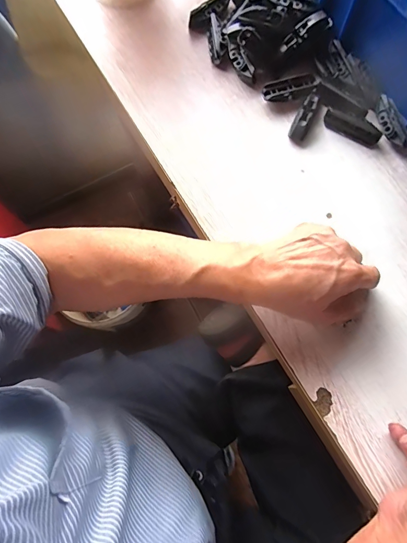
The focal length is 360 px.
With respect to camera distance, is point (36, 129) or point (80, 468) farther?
point (36, 129)

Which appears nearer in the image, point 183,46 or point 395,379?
point 395,379

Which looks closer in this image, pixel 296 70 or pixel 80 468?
pixel 80 468

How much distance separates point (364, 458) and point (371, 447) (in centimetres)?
1.3

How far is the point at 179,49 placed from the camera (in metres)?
0.495

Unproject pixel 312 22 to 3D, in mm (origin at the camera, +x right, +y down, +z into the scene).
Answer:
(132, -301, 437)

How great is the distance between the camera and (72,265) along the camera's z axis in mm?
324

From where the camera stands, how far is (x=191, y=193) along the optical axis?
43.1 centimetres

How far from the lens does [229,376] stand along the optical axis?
0.533 metres

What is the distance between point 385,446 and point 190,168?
0.373 metres

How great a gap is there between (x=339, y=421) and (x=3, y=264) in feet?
1.149

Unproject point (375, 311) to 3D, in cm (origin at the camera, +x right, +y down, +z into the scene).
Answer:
(18.9, 4.5, 39.0)

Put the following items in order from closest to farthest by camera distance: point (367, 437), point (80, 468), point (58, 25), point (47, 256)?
point (80, 468) → point (47, 256) → point (367, 437) → point (58, 25)

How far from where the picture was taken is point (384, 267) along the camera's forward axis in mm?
407

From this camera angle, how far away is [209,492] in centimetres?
42.0

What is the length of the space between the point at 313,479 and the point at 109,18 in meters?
0.718

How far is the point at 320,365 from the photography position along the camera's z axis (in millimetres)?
376

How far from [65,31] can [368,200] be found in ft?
2.883

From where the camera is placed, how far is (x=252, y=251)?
33.9cm

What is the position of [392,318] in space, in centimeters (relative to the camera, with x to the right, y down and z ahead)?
(20.6, 5.2, 38.9)

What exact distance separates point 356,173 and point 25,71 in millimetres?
981

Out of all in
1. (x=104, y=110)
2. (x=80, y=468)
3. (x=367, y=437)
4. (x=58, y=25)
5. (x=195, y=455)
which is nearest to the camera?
(x=80, y=468)

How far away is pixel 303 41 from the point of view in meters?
0.448
